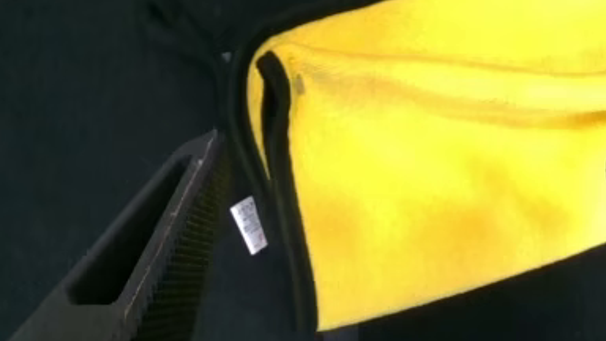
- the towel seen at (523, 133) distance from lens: 228 mm
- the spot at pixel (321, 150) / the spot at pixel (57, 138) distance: 116 mm
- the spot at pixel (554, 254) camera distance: 216 mm
